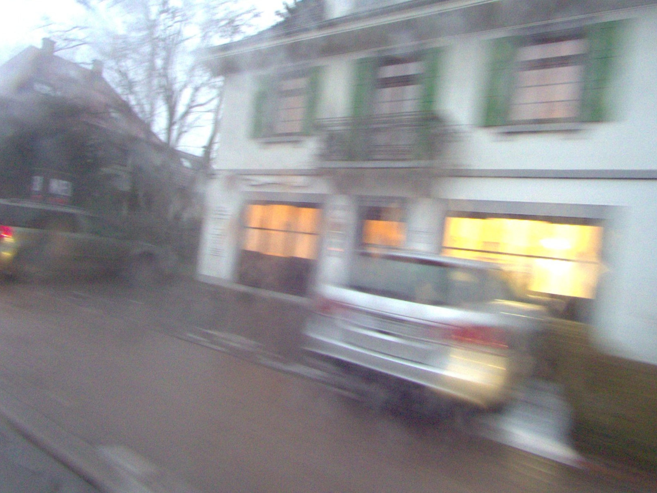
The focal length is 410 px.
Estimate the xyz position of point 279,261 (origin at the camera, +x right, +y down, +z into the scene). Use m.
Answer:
(-1.27, 0.37, 10.57)

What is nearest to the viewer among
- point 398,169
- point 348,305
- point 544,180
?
point 348,305

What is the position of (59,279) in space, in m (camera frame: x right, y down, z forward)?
(-6.19, 0.74, 9.37)

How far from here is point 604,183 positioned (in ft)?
22.7

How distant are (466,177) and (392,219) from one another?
185cm

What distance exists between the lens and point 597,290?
22.5 ft

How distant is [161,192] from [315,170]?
11.7 metres

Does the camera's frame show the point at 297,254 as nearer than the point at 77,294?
No

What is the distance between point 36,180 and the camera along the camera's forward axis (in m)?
15.2

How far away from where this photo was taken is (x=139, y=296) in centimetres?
831

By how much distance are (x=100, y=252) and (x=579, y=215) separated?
10.0m

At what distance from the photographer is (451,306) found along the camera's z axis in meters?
3.31

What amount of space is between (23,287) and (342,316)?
7.28 metres

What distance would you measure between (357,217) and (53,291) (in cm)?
631

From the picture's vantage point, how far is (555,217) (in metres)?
7.24

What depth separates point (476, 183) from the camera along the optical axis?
803 cm

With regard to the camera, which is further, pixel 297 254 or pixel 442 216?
pixel 297 254

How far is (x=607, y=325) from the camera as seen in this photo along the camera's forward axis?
6742 millimetres

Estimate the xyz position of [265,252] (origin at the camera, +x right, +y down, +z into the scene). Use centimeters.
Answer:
(-169, 17, 1083)

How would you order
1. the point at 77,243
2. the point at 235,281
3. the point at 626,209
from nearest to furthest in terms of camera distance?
the point at 626,209, the point at 77,243, the point at 235,281

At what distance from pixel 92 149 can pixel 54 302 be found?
44.8ft

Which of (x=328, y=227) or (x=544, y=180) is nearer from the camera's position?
(x=544, y=180)

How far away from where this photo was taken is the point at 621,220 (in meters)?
6.76
